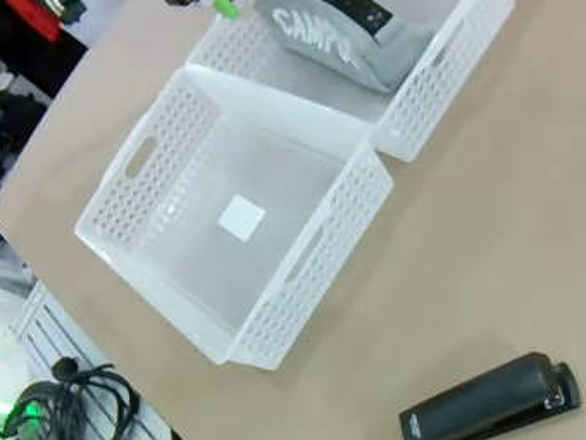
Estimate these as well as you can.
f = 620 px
* **depth difference (the spot at pixel (514, 81) farther than the black stapler at (492, 402)):** 15 cm
* **the spot at pixel (307, 199) distance from lens:** 58 cm
* **the spot at pixel (214, 411) distance from viewpoint:** 54 cm
* **the spot at pixel (235, 389) range from camera:** 54 cm
